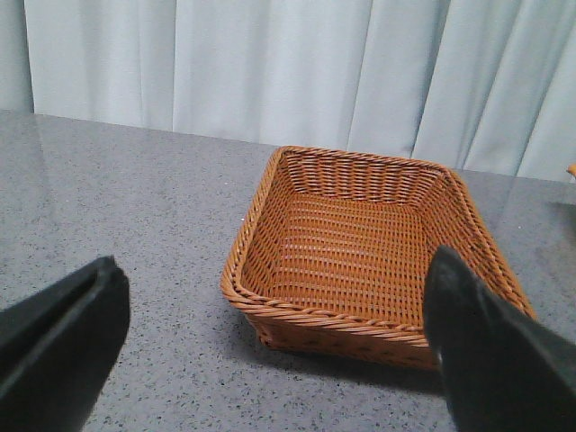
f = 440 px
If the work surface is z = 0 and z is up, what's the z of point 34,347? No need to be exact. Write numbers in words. twenty-two centimetres
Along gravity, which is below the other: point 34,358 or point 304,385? point 304,385
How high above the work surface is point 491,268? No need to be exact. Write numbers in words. six centimetres
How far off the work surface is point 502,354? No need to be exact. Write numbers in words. twenty-three centimetres
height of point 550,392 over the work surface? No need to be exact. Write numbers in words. twenty-three centimetres
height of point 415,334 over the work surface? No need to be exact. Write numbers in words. six centimetres
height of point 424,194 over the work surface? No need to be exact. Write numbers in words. three centimetres
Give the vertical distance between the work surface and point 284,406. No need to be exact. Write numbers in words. zero centimetres
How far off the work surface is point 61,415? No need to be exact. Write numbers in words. twenty-one centimetres
